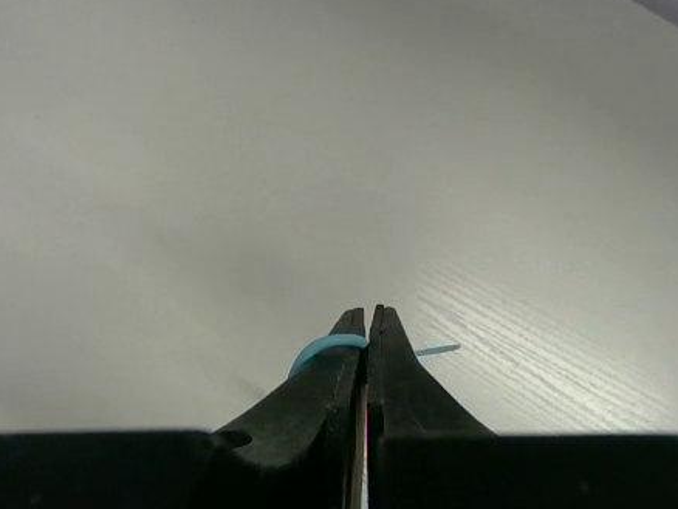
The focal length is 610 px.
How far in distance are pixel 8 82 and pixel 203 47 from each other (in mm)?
139

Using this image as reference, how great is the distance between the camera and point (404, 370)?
0.332 feet

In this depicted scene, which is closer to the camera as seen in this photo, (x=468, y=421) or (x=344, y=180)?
(x=468, y=421)

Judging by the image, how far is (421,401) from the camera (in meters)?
0.087

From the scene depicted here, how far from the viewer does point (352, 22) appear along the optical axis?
46.7 centimetres

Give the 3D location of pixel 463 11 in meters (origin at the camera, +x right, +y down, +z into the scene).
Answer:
(0.098, -0.192, 0.471)

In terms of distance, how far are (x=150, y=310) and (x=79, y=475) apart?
40.0 cm

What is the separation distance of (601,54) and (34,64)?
0.427 metres

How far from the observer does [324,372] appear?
10.2cm

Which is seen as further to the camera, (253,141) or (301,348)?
(253,141)

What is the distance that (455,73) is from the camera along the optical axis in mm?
458

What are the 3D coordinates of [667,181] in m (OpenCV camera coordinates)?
(0.249, -0.055, 0.441)

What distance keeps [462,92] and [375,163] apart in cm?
8.9

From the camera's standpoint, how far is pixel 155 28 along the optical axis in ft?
1.520

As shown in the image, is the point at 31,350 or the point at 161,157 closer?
the point at 31,350

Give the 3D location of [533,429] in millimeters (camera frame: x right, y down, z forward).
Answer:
(130, 117, 402)

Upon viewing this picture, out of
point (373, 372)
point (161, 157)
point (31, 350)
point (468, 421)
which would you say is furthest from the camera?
point (161, 157)

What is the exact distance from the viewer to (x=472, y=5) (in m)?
0.472

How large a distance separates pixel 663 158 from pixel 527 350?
186 mm

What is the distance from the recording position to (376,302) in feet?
1.377

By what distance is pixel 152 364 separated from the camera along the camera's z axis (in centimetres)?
41.0

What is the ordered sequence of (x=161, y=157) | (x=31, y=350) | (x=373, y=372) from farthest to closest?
(x=161, y=157) → (x=31, y=350) → (x=373, y=372)

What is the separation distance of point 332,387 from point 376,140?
1.206 feet
